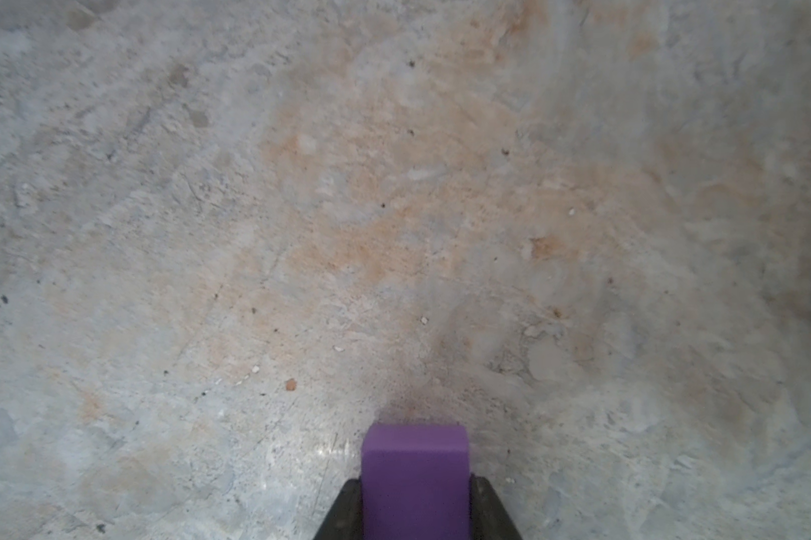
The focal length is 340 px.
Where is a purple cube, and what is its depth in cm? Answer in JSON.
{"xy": [415, 475], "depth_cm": 8.9}
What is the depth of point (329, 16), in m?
0.101
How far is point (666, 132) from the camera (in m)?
0.098
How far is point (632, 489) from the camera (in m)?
0.105
